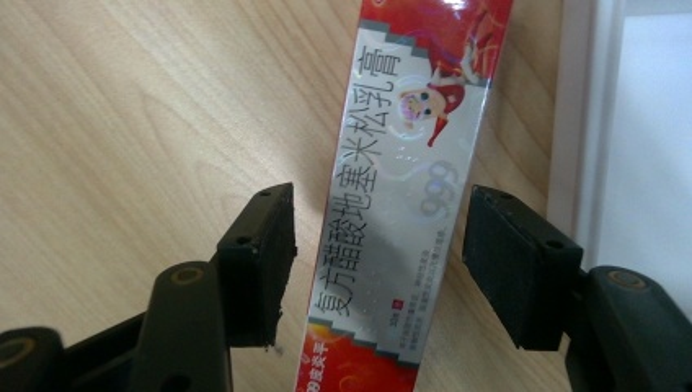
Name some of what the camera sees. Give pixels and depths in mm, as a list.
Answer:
- carton [399, 204]: 106 mm

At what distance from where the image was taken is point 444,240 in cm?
10.7

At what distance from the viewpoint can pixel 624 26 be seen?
0.375 feet

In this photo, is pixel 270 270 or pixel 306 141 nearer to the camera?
pixel 270 270

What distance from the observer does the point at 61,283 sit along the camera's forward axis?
14.4 cm

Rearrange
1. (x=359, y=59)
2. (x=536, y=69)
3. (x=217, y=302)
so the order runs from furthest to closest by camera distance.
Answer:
(x=536, y=69) > (x=359, y=59) > (x=217, y=302)

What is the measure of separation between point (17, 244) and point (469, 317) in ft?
0.602

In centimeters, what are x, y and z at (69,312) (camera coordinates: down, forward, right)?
(4.9, 14.7, -11.5)

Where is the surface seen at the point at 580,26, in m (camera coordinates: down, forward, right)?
(-0.055, 0.115, 0.077)

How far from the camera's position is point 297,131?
0.127m

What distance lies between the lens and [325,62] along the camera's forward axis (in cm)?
12.2

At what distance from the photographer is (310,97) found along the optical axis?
0.125 meters

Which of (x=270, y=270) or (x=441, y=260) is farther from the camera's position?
(x=441, y=260)

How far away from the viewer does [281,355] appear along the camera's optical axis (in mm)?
146

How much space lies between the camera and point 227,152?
5.13 inches

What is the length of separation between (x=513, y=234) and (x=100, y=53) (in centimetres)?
14.6

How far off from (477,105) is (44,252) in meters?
0.171

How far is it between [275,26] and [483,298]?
0.125m
